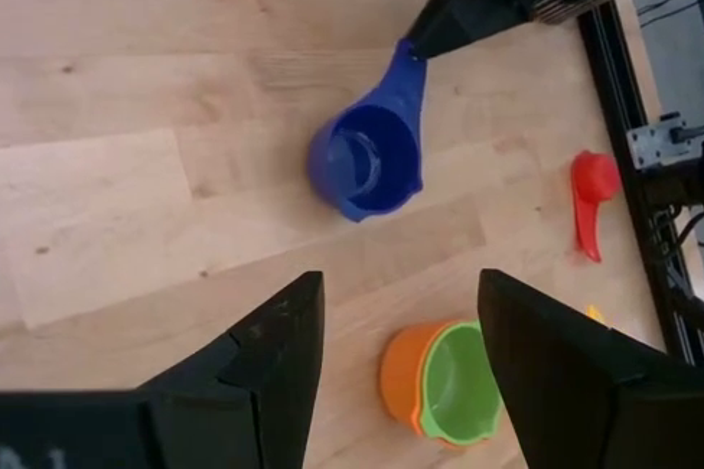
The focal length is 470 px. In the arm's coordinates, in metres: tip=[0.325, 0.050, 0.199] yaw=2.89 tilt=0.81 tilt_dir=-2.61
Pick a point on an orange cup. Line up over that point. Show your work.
Orange cup: at (408, 347)
Spot straight below the gripper: (166, 299)
Error right in the image ~ 0.157 m
Error up in the image ~ -0.034 m
Image right, in the arm's axes = (cos(yaw), sin(yaw)) = (cos(2.89), sin(2.89)) = (-0.969, 0.249)
Image up, in the arm's axes = (-sin(yaw), cos(yaw)) = (-0.249, -0.969)
Move = error right * image right + error up * image up = 0.157 * (-0.969, 0.249) + (-0.034) * (-0.249, -0.969) = (-0.144, 0.072) m
Goal = tip + move = (0.325, 0.050) + (-0.144, 0.072) = (0.181, 0.122) m
Distance to move = sqrt((-0.144)**2 + 0.072**2) = 0.161 m
Lined up before moving (within 0.02 m)? 0.161 >= 0.02, so no
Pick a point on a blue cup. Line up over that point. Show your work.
Blue cup: at (364, 152)
Spot straight below the gripper: (166, 299)
Error right in the image ~ 0.123 m
Error up in the image ~ 0.106 m
Image right, in the arm's axes = (cos(yaw), sin(yaw)) = (cos(2.89), sin(2.89)) = (-0.969, 0.249)
Image up, in the arm's axes = (-sin(yaw), cos(yaw)) = (-0.249, -0.969)
Move = error right * image right + error up * image up = 0.123 * (-0.969, 0.249) + 0.106 * (-0.249, -0.969) = (-0.146, -0.072) m
Goal = tip + move = (0.325, 0.050) + (-0.146, -0.072) = (0.179, -0.022) m
Distance to move = sqrt((-0.146)**2 + (-0.072)**2) = 0.163 m
Lined up before moving (within 0.02 m)? 0.163 >= 0.02, so no
